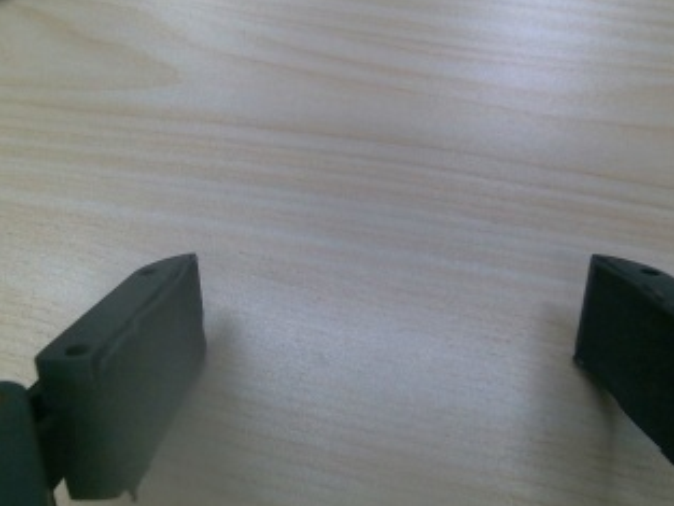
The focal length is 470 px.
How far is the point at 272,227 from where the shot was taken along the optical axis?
12.0 centimetres

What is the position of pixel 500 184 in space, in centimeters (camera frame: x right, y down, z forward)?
(4.4, -1.9, 12.5)

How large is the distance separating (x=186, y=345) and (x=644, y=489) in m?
0.10

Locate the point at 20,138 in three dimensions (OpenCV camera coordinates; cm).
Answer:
(-8.9, -3.2, 13.4)

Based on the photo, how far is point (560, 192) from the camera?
123 millimetres

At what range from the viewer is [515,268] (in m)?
0.11

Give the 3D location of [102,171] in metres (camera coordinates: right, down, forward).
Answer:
(-0.064, -0.022, 0.128)

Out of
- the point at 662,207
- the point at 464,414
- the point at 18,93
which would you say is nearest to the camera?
the point at 464,414

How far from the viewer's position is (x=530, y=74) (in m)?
0.14

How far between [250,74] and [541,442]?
0.414 ft

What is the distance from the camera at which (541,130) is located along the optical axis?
0.434 feet

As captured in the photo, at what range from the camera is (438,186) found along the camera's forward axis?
0.12 metres

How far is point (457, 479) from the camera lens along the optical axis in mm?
95

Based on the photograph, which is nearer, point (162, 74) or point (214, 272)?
point (214, 272)

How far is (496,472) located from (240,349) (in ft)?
0.20

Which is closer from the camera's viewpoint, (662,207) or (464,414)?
(464,414)

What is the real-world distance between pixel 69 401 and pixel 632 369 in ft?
0.28

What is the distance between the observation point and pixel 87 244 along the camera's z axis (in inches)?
4.67

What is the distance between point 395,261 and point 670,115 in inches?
3.79

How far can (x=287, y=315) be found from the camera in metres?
0.11

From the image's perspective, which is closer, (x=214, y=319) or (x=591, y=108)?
(x=214, y=319)

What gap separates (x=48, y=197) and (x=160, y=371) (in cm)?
7.7

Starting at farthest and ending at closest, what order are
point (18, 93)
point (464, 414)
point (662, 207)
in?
point (18, 93), point (662, 207), point (464, 414)
